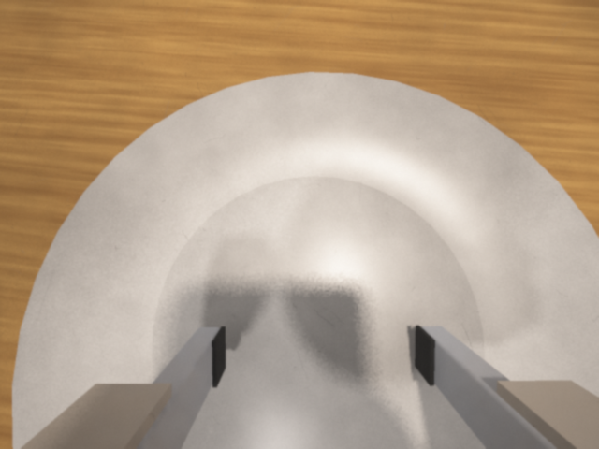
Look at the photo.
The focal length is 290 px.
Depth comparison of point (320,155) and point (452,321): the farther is point (320,155).
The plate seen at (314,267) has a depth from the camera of 14.0 centimeters.
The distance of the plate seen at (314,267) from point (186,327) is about 6.7 centimeters.
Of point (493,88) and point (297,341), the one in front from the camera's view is point (297,341).
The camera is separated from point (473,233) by 13.7 centimeters.
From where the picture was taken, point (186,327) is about 13.7 centimeters away.
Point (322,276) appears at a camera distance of 13.9 centimeters.
